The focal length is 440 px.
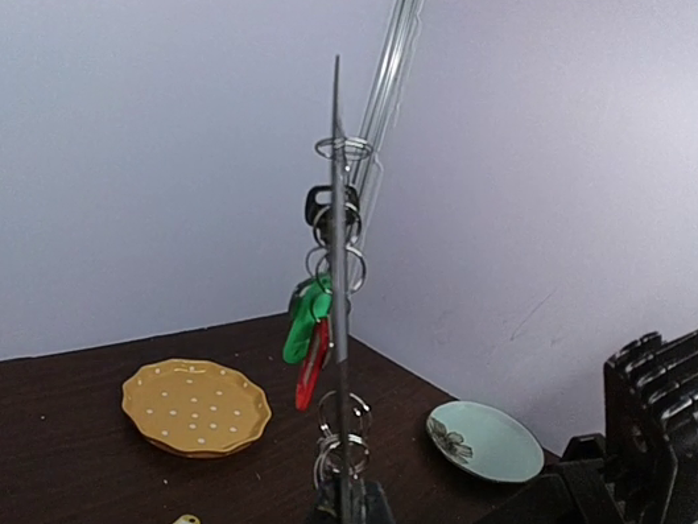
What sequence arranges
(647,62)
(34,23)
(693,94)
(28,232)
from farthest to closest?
1. (647,62)
2. (693,94)
3. (28,232)
4. (34,23)

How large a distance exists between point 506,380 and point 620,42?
0.628 metres

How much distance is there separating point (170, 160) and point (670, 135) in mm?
768

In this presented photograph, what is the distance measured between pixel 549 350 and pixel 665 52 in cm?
54.4

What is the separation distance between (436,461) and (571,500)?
49.0 cm

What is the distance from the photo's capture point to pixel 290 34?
2.219ft

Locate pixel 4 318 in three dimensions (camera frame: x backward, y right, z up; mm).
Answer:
(-475, -467, -75)

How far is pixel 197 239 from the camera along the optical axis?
0.693 meters

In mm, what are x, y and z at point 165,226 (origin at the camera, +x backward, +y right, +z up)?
(-640, -281, 55)

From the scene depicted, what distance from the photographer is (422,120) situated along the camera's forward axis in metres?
0.840

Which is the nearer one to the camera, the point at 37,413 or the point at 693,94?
the point at 37,413

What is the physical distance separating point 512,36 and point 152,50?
0.608 metres

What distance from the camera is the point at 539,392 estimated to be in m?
0.715

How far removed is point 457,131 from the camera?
796mm

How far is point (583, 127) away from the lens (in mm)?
644

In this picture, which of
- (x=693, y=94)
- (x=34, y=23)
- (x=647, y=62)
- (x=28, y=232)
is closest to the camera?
(x=34, y=23)

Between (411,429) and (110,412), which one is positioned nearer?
(110,412)

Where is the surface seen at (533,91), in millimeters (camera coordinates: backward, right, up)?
(-694, 323, 298)

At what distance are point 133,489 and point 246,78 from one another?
59.1 centimetres

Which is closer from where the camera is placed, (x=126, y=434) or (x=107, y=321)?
(x=126, y=434)

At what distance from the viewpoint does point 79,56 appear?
0.444 meters

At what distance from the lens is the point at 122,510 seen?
35.4 cm

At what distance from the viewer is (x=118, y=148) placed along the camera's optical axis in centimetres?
53.6
